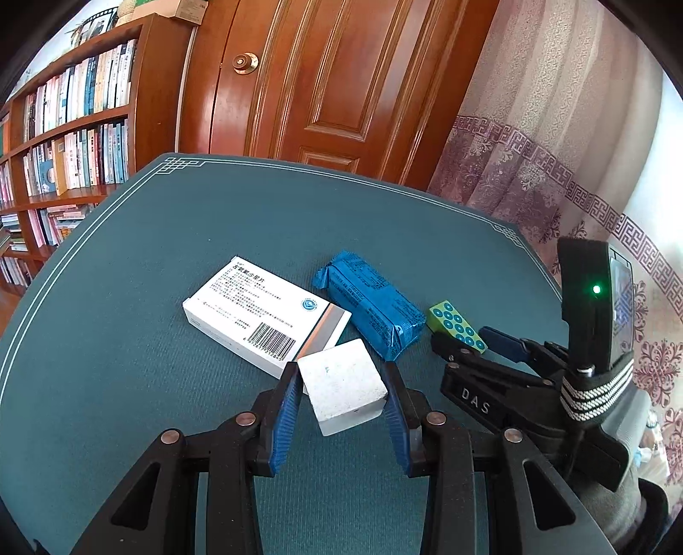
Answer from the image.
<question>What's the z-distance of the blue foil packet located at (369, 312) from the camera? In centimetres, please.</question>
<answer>18.9</answer>
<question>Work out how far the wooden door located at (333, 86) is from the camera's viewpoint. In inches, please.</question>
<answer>22.3</answer>
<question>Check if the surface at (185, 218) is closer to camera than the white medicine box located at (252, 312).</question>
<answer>No.</answer>
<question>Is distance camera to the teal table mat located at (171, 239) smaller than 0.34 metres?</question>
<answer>Yes.</answer>
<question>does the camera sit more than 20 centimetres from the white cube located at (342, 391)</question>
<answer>No.</answer>
